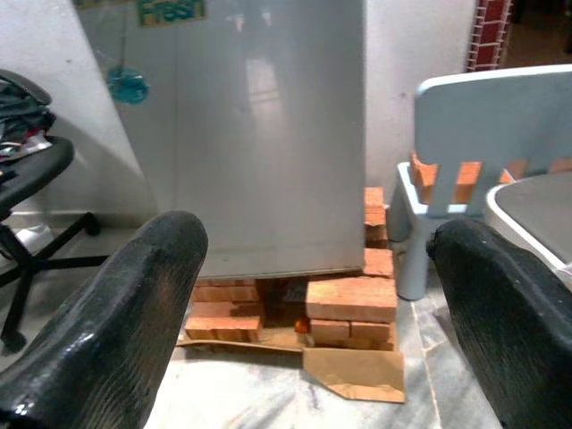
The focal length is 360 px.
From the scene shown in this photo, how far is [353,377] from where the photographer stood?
0.833m

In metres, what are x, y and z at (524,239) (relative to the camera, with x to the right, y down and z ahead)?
(0.422, 0.054, 0.630)

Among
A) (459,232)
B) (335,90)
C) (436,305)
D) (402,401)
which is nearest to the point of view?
(459,232)

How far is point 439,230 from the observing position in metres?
0.100

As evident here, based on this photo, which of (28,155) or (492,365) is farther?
(28,155)

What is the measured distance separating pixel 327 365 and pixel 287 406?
0.130 metres

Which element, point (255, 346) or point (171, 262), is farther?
point (255, 346)

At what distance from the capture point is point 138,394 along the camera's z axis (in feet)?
0.215

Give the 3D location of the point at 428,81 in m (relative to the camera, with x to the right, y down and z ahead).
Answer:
(0.265, -0.234, 0.662)

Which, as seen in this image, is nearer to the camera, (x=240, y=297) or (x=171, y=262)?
(x=171, y=262)

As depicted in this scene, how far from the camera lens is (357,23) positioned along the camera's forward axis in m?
0.555

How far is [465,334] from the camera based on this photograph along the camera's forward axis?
8.5cm

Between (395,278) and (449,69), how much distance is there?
1.965ft

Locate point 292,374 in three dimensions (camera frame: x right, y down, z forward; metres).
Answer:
(0.019, 0.412, 0.890)

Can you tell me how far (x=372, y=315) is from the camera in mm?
827

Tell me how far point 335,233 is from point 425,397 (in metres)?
0.425

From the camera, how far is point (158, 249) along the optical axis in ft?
0.246

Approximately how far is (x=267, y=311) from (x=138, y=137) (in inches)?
23.43

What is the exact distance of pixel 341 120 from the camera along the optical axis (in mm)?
646

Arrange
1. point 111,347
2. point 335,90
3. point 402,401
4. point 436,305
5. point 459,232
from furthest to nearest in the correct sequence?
1. point 436,305
2. point 402,401
3. point 335,90
4. point 459,232
5. point 111,347

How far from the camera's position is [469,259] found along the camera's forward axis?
8.2cm

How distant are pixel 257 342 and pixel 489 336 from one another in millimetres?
953

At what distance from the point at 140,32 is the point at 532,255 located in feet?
2.116
